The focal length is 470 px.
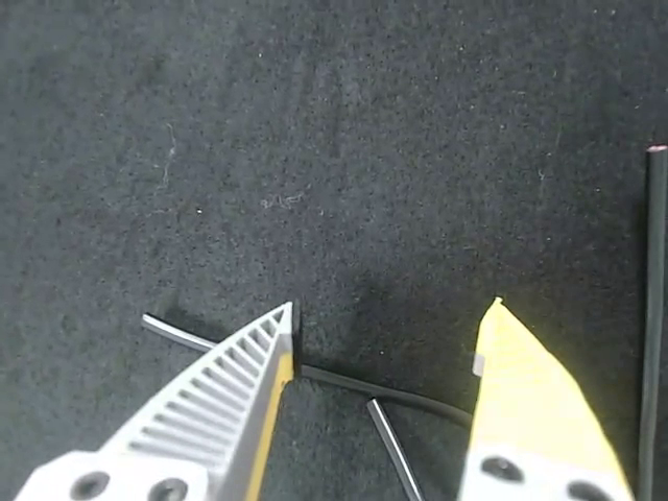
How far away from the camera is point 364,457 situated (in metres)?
0.14

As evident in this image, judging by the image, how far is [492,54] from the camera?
153mm

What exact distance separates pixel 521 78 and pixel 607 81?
2.7cm

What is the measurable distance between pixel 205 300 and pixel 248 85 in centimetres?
7.1

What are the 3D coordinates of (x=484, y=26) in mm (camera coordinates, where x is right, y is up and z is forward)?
(52, 70, 154)

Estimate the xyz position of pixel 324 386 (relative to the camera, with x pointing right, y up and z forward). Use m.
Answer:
(0.000, -0.044, 0.147)

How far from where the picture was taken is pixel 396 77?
153 millimetres

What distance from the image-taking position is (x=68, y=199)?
0.15 meters

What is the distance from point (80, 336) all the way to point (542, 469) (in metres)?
0.14

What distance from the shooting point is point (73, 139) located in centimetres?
15.6

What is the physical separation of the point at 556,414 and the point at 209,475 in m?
0.06

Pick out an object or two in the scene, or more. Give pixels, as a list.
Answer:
- thin cord (355, 385)

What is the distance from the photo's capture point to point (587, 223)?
0.15 m

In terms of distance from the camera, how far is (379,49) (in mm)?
154

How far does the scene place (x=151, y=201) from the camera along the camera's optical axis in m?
0.15
